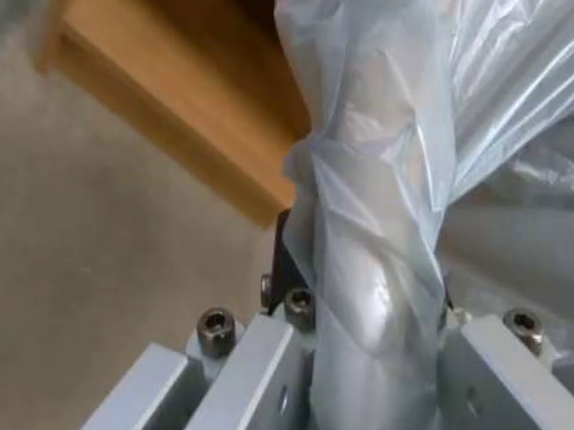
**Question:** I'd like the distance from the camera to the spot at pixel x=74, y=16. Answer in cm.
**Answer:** 40.7 cm

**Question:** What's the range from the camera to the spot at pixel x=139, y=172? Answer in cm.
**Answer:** 47.2 cm

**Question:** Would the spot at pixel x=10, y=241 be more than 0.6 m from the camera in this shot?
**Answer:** No

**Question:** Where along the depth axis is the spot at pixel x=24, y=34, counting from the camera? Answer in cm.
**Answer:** 44.5 cm

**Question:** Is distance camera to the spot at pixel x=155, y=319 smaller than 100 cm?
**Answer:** Yes

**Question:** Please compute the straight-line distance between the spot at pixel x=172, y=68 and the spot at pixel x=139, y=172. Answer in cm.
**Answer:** 9.2 cm

